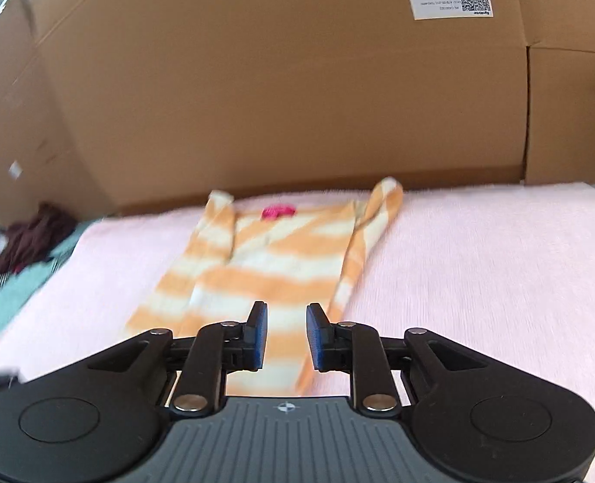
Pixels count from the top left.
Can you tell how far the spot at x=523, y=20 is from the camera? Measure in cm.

21.0 centimeters

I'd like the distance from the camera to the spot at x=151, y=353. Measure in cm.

6.9 centimeters

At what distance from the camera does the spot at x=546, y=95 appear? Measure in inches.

10.1 inches

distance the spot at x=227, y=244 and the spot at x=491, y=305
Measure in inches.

10.0 inches

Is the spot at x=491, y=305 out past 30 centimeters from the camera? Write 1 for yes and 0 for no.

0

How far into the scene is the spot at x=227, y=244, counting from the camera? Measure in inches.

13.1 inches

